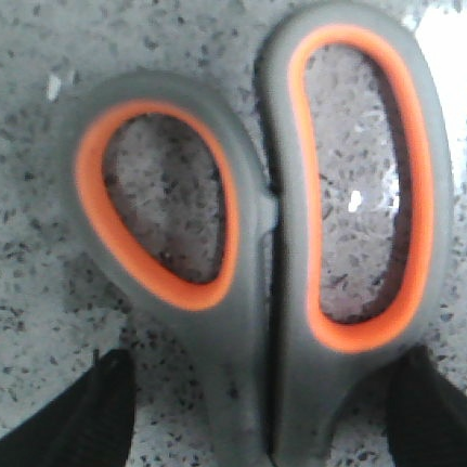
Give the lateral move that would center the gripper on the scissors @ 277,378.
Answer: 0.3 centimetres to the right
